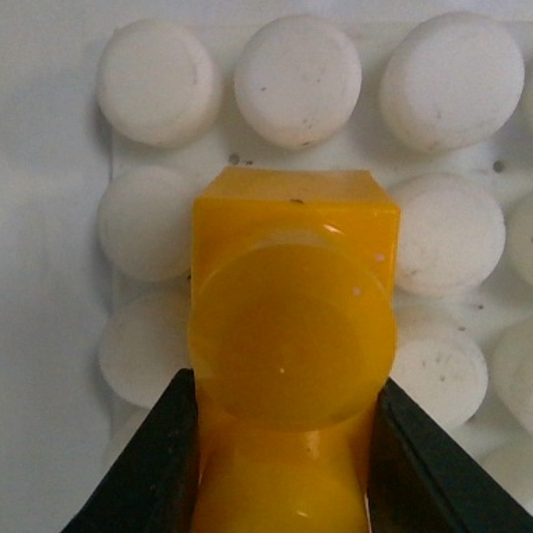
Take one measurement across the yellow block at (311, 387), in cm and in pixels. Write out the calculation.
Real size ≈ 2.7 cm
Endpoints: (198, 386), (382, 388)
Apparent size = sqrt((382 - 198)^2 + (388 - 386)^2) = 184 px
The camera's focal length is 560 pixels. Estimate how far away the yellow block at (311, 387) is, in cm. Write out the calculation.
Depth = focal length * real size / apparent size = 560 * 2.7 / 184 = 8.2 cm
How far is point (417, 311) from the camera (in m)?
0.13
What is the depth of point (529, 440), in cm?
13.7
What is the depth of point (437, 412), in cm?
12.9
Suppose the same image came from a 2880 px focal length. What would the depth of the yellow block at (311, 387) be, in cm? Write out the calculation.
Depth = focal length * real size / apparent size = 2880 * 2.7 / 184 = 42.3 cm
